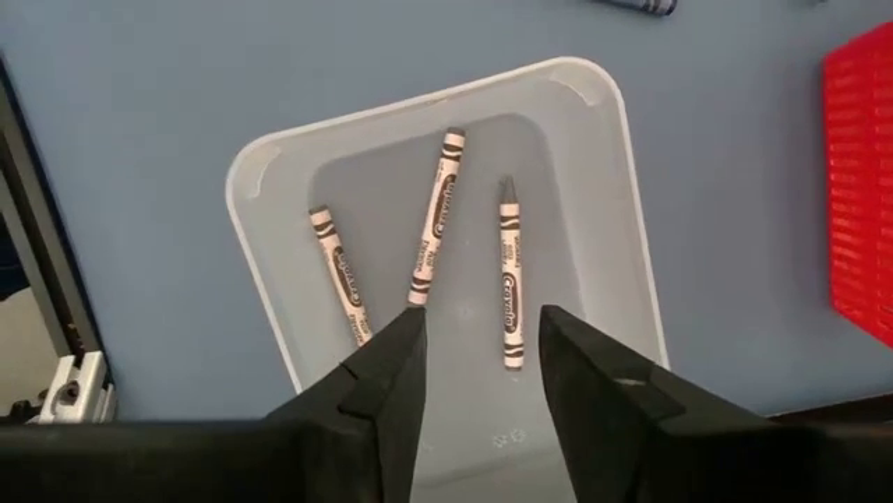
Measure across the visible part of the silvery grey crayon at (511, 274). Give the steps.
Physical size ≈ 9.1 cm
Endpoints: (508, 176), (514, 369)
Apparent size = √((514 − 508)² + (369 − 176)²) = 193 px
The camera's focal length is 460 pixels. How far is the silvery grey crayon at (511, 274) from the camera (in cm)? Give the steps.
Depth = focal length × physical size / apparent size = 460 × 9.1 / 193 = 21.7 cm
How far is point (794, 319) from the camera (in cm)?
22.9
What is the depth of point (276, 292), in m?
0.21
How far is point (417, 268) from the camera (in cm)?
20.2
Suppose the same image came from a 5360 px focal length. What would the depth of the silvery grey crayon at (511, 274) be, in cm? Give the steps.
Depth = focal length × physical size / apparent size = 5360 × 9.1 / 193 = 252.7 cm
